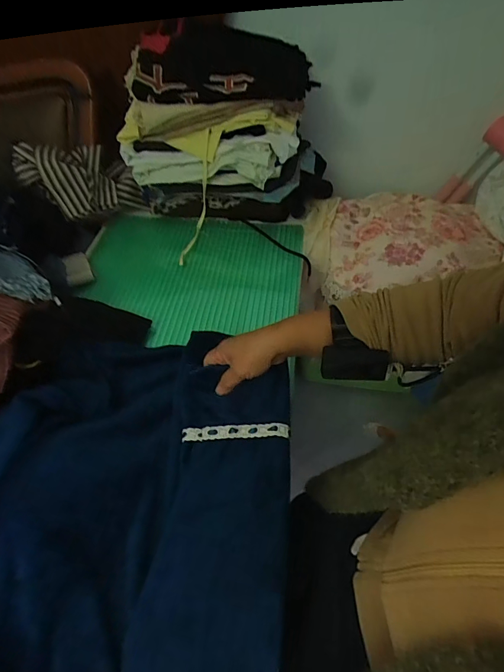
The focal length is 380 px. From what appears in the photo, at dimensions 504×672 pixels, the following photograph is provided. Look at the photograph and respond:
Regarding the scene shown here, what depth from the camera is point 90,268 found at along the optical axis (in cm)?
65.7

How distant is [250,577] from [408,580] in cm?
18.4

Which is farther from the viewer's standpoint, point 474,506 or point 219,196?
point 219,196

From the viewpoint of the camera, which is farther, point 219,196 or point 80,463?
point 219,196

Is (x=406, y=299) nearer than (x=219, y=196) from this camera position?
Yes

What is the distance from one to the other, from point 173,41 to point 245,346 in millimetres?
580

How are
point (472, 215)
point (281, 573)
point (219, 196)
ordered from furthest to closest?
point (472, 215) → point (219, 196) → point (281, 573)

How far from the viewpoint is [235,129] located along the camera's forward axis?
25.14 inches

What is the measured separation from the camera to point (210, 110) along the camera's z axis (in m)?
0.60

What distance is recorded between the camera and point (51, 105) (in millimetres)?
670

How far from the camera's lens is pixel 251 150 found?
64.7cm

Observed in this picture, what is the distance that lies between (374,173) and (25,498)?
1042 mm

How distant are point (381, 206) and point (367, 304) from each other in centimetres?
49.5

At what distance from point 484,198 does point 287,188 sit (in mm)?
470

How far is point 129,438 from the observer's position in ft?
1.54

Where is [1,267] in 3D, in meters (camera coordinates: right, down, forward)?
(-0.338, -0.092, 0.511)

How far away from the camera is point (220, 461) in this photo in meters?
0.46

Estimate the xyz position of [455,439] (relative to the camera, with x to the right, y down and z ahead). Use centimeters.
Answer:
(12.2, 6.2, 22.7)

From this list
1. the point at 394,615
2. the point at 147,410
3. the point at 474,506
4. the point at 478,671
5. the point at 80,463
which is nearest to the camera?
the point at 478,671

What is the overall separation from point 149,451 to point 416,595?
322mm

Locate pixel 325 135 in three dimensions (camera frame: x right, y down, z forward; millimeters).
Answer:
(158, -431, 814)

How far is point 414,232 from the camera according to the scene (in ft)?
2.44

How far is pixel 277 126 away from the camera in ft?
2.06
